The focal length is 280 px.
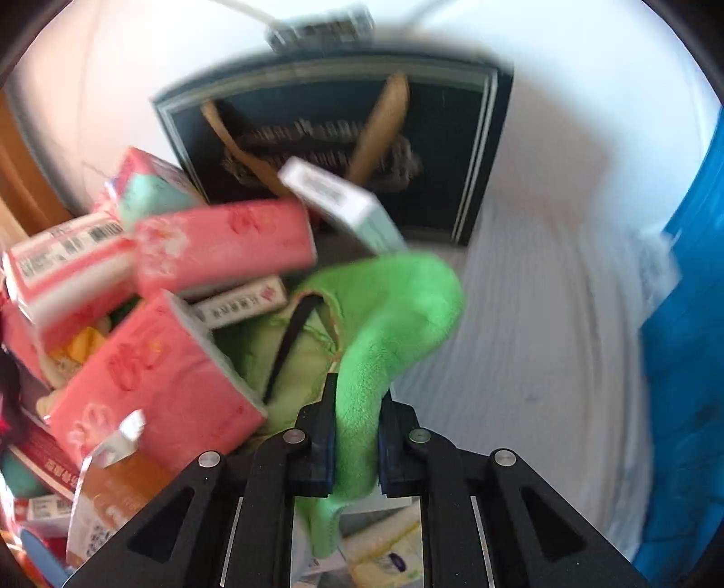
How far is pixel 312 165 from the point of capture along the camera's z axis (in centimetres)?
18.4

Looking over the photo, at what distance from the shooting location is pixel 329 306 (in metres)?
0.168

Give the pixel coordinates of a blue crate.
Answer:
(683, 362)

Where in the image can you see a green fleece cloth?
(397, 317)

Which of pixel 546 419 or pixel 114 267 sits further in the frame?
pixel 546 419

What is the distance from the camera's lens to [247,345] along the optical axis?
0.179 metres

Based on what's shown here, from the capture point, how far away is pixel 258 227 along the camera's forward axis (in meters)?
0.164

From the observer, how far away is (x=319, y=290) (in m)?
0.174

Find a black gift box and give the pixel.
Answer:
[344,135]

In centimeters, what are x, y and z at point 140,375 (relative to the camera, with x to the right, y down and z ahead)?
(-10.3, 3.3, 10.3)

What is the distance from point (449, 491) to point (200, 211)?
181 millimetres

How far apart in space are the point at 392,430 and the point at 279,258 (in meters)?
0.126

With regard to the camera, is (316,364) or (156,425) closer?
(156,425)

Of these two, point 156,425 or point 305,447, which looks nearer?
point 305,447

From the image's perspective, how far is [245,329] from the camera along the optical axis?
0.601 ft

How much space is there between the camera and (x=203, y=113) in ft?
0.452

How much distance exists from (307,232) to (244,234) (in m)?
0.043

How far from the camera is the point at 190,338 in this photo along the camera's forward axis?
0.379 ft

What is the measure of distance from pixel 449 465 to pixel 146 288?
162 mm

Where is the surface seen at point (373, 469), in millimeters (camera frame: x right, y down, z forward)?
(7, 55, 84)
